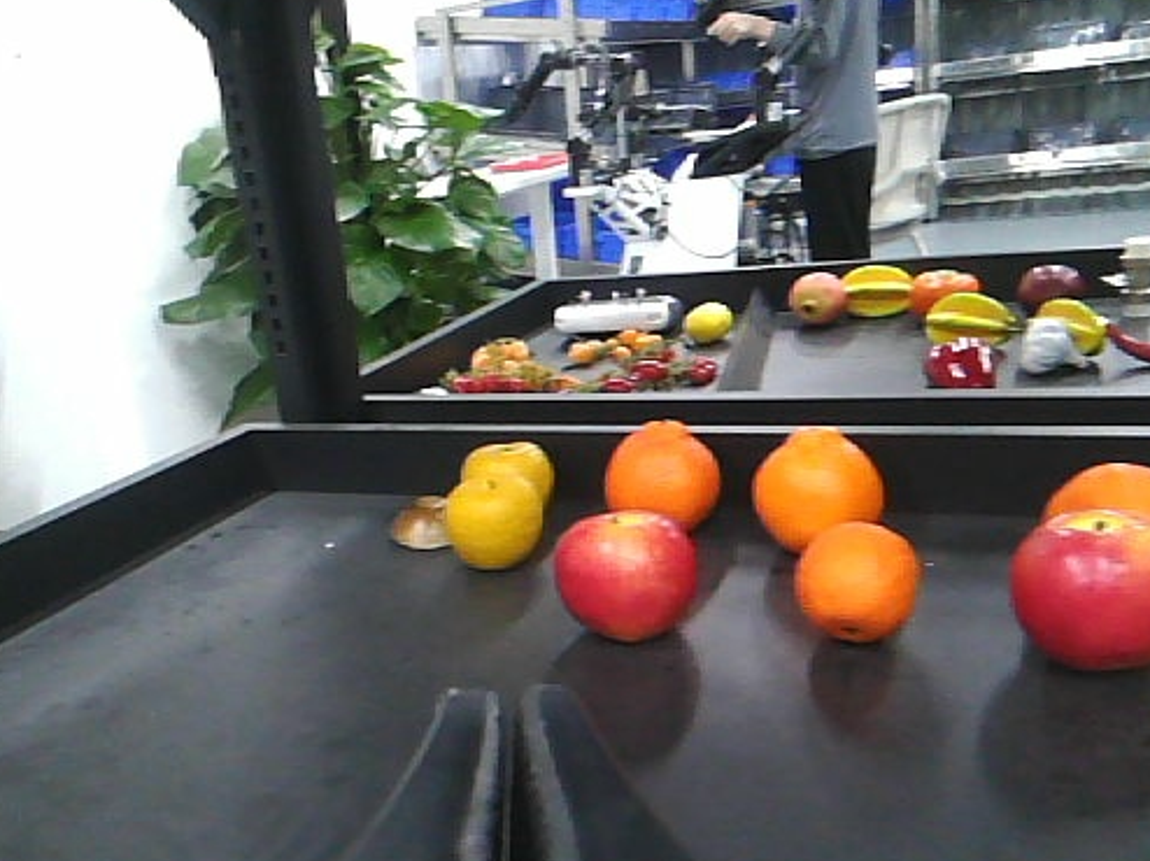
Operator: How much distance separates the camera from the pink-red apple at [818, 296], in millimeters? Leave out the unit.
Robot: 1605
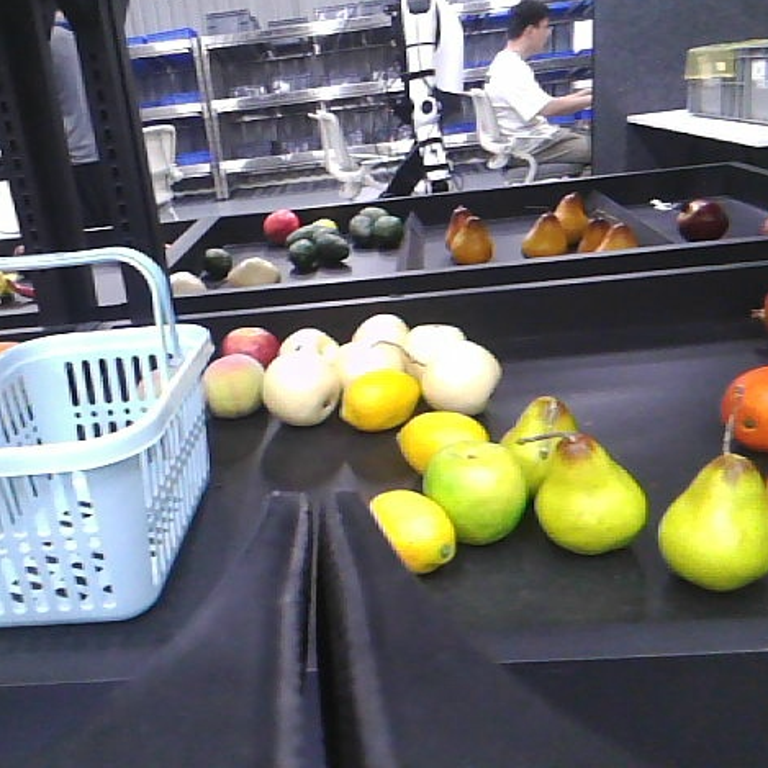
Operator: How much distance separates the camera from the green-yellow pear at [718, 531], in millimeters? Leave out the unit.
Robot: 529
